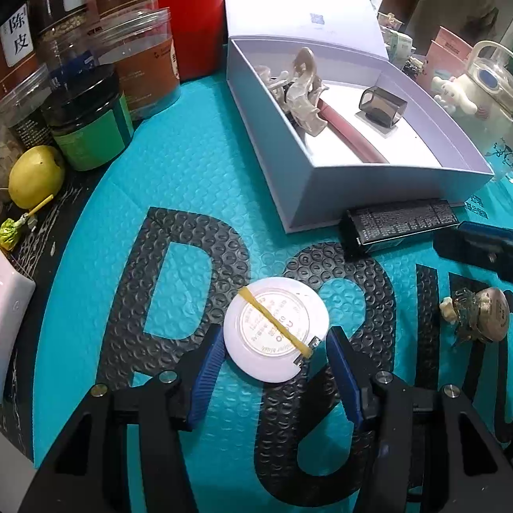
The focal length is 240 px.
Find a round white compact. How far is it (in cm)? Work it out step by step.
Pixel: (276, 336)
Opposite edges: (240, 369), (305, 284)
Span in pixels = sqrt((305 - 240)^2 + (369 - 284)^2) = 107 px
Actual span ≈ 5.5 cm
Distance from the camera = focal length * actual span / span in pixels = 240 * 5.5 / 107 = 12.3 cm
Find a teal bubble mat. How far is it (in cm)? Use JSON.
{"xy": [195, 158], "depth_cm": 16.8}
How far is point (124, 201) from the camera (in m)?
0.147
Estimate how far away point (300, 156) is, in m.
0.110
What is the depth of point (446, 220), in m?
0.161
